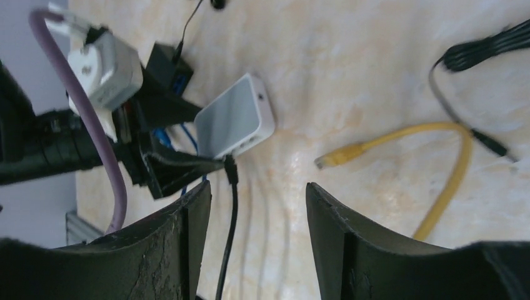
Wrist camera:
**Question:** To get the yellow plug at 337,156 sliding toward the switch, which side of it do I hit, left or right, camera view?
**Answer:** Right

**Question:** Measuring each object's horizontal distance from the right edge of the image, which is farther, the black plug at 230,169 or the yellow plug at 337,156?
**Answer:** The black plug

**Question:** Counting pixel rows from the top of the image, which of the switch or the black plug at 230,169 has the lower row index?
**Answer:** The switch

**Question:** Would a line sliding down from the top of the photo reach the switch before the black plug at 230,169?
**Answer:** Yes

